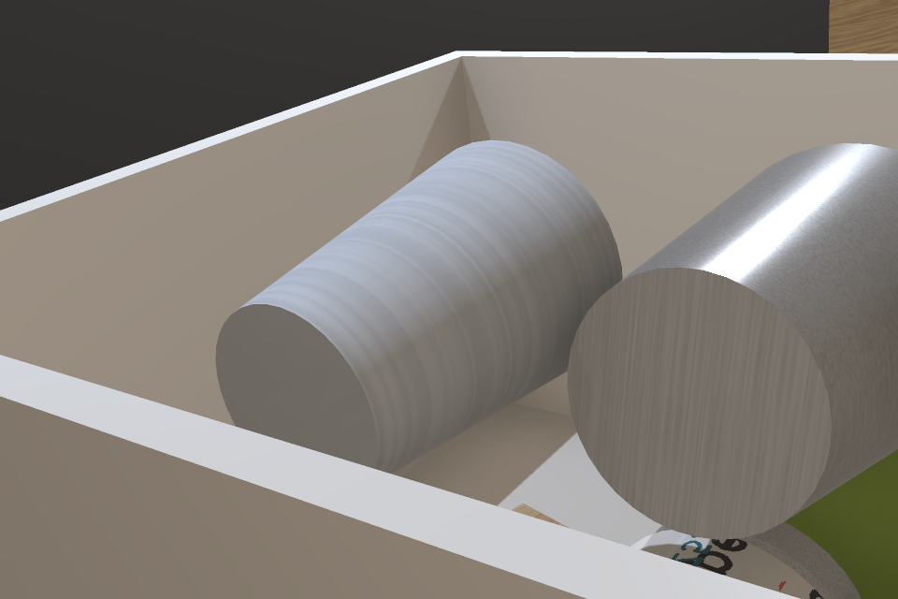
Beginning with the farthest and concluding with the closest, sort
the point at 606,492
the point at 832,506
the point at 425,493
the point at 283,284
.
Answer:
the point at 606,492, the point at 832,506, the point at 283,284, the point at 425,493

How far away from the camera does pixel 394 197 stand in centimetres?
25.5

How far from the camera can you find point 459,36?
812 mm

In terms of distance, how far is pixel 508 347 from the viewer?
23.5cm

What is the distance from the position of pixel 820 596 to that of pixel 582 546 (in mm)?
167

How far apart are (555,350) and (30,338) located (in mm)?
160

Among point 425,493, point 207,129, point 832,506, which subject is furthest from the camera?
point 207,129

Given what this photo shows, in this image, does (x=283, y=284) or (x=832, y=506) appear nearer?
(x=283, y=284)

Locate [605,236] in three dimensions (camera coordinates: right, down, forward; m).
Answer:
(0.038, -0.015, 0.257)

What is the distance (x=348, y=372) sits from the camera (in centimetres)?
20.7

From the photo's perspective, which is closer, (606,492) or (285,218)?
(285,218)

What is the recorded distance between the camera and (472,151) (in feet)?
0.873

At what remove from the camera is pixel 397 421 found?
213mm

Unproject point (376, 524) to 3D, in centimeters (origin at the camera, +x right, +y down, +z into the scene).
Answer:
(-1.0, 3.0, 14.0)

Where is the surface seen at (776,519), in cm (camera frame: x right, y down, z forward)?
(6.8, 4.6, 22.1)

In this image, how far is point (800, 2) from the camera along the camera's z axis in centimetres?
84.5

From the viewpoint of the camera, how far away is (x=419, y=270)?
225mm

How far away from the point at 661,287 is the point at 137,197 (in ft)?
0.599

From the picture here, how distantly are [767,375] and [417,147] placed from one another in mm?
255

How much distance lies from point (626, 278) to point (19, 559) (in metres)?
0.137

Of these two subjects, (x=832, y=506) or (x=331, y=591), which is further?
(x=832, y=506)

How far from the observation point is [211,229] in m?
0.362
